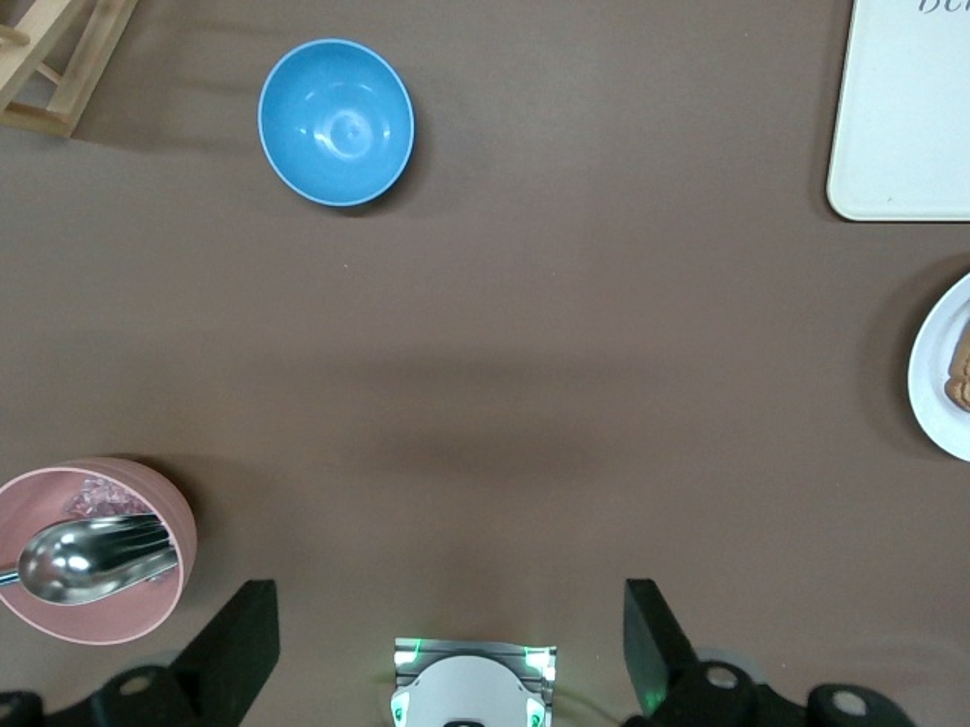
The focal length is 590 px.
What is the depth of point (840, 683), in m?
0.705
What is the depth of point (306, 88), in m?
0.511
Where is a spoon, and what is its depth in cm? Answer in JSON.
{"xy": [79, 561], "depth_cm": 59.3}
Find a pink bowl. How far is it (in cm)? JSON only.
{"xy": [35, 499], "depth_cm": 59.1}
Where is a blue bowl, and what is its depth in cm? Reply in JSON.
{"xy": [335, 106], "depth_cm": 52.8}
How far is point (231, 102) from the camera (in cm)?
54.1
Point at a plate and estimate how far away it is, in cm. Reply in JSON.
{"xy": [941, 417], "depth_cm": 60.5}
